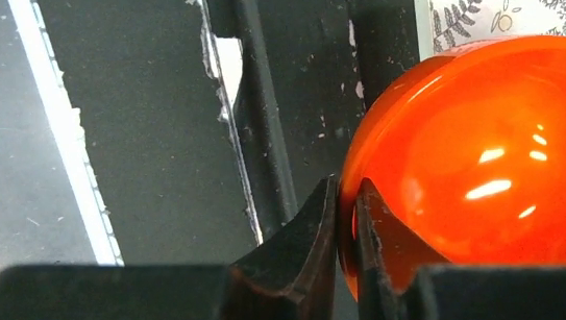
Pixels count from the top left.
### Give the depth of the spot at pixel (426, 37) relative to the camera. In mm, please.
Maybe 199 mm.

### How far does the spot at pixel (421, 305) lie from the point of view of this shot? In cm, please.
Close to 3.2 cm.

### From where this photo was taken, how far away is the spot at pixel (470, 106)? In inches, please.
About 6.1 in from the camera.

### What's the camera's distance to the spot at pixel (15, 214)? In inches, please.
7.9 in or so.

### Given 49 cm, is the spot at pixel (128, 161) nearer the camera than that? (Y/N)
Y

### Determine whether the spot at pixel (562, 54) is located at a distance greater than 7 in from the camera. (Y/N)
N

